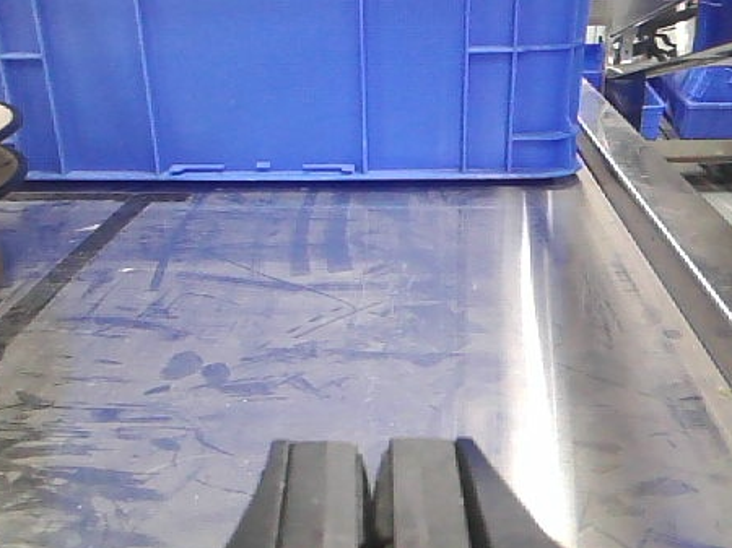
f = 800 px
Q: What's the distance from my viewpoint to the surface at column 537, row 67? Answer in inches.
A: About 19.5 in
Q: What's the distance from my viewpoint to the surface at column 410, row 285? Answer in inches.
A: About 14.9 in
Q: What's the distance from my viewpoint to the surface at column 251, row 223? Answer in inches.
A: About 18.2 in
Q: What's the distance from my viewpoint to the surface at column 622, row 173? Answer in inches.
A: About 20.2 in
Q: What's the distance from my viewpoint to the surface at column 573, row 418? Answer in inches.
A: About 10.7 in
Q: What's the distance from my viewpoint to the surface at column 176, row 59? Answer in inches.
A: About 20.1 in
